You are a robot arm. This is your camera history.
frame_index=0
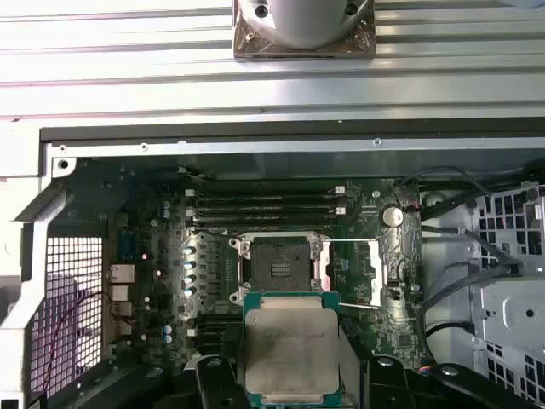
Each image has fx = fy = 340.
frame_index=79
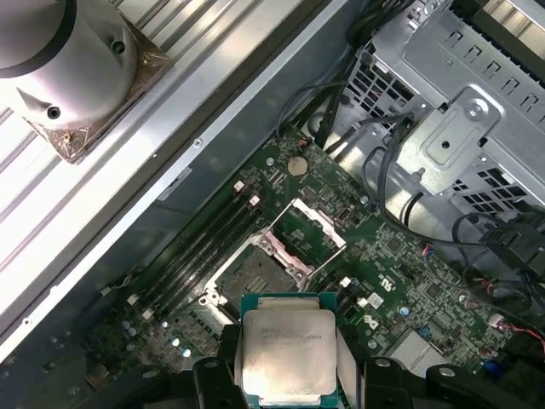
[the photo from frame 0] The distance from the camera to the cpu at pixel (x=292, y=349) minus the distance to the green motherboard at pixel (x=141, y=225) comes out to -19.3 cm.
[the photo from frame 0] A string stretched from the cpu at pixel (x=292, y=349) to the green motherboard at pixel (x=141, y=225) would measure 24.5 cm.
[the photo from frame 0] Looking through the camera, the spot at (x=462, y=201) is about 34.6 cm away.
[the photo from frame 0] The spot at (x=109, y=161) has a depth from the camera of 25.9 cm.
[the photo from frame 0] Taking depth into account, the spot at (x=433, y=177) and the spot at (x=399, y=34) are 17.2 cm apart.
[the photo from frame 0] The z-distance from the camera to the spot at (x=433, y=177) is 34.5 cm.
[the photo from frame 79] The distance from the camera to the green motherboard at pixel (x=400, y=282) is 33.0 cm.
